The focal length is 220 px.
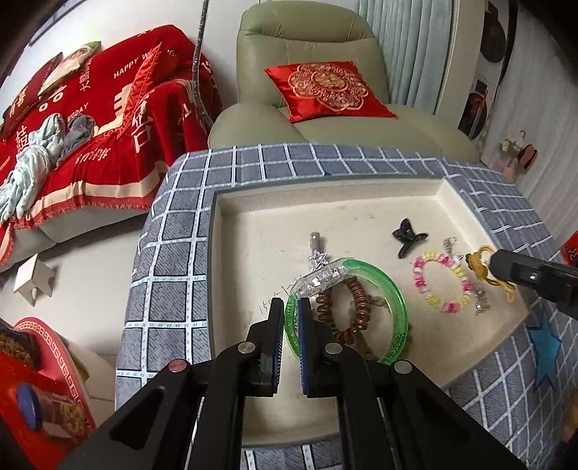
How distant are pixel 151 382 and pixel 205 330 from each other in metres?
0.107

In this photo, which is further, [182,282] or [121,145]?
[121,145]

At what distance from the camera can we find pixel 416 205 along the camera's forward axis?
24.9 centimetres

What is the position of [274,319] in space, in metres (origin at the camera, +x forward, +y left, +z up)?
(0.099, 0.008, -0.033)

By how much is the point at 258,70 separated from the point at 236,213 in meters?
0.915

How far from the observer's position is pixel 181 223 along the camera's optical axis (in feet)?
0.716

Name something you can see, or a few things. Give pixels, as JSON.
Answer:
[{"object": "translucent green bangle", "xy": [394, 297]}]

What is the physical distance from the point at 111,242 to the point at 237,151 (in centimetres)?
104.0

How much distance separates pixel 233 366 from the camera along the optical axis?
0.068m

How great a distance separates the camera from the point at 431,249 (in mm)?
205

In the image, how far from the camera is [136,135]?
502 millimetres

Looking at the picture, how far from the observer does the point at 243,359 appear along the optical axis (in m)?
0.072

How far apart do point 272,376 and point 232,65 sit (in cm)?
155.2

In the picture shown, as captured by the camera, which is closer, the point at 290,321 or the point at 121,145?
the point at 290,321

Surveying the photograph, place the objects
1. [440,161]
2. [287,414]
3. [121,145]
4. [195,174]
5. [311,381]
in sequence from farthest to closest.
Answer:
1. [121,145]
2. [440,161]
3. [195,174]
4. [287,414]
5. [311,381]

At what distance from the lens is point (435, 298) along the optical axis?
16.8cm

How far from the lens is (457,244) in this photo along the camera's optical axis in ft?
0.695

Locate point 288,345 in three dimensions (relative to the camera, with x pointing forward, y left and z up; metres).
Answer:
(0.150, 0.002, -0.071)
